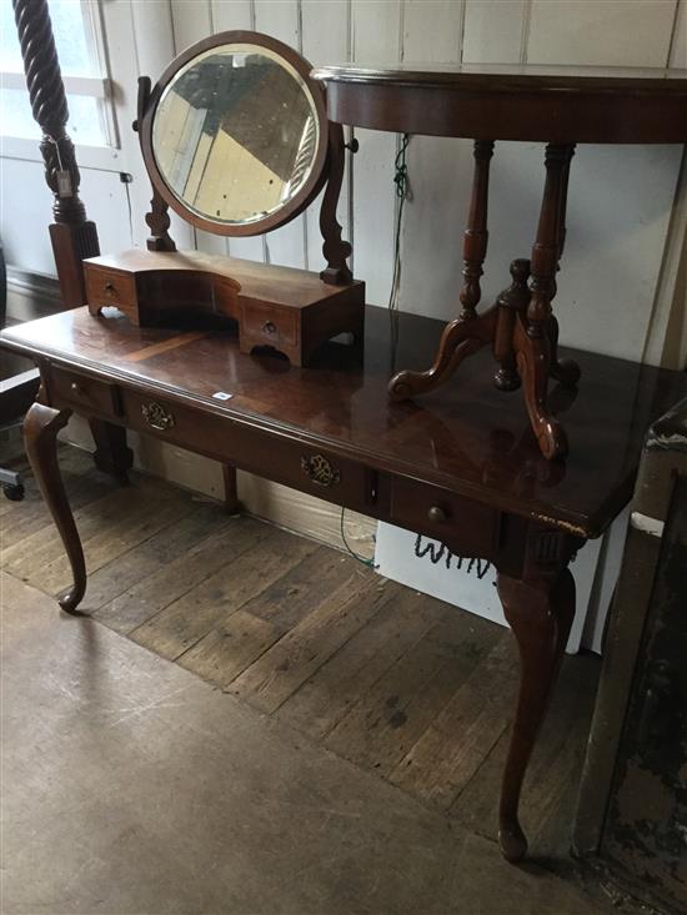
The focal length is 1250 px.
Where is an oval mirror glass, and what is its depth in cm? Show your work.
Location: (236, 134)
Edges: (224, 225), (249, 44)
Span in the image = √((249 − 224)² + (225 − 44)²) = 183 px
Physical span ≈ 35.2 cm
Depth = focal length × physical span ÷ span in the image = 1250 × 35.2 ÷ 183 = 240.4 cm
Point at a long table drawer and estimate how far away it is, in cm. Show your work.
Location: (259, 453)
Edges: (124, 403), (386, 501)
Span in the image = √((386 − 124)² + (501 − 403)²) = 280 px
Physical span ≈ 48.8 cm
Depth = focal length × physical span ÷ span in the image = 1250 × 48.8 ÷ 280 = 217.9 cm
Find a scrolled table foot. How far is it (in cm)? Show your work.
Location: (446, 356)
Edges: (392, 400), (495, 313)
Span in the image = √((495 − 392)² + (400 − 313)²) = 135 px
Physical span ≈ 22.4 cm
Depth = focal length × physical span ÷ span in the image = 1250 × 22.4 ÷ 135 = 207.4 cm
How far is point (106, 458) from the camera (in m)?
3.346
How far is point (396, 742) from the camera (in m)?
2.439
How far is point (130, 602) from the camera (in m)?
2.833
